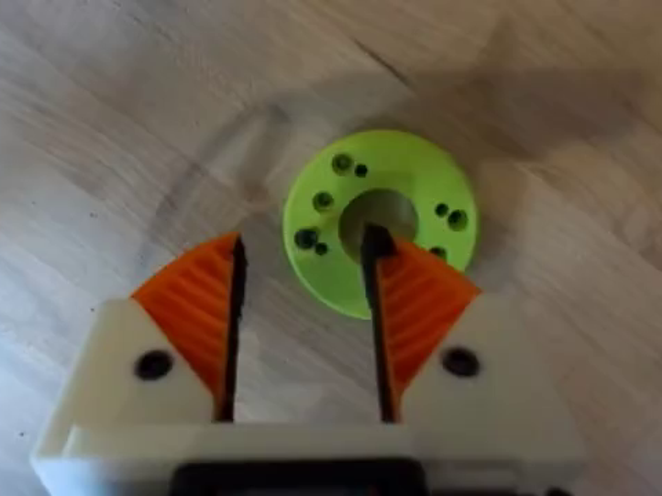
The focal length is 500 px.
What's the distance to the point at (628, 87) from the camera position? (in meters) 0.242
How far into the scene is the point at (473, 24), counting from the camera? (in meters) 0.237
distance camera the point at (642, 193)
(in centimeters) 25.1
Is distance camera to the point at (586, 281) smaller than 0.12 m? No.
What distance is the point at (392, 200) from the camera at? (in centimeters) 23.9
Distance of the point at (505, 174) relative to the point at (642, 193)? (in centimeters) 6.5
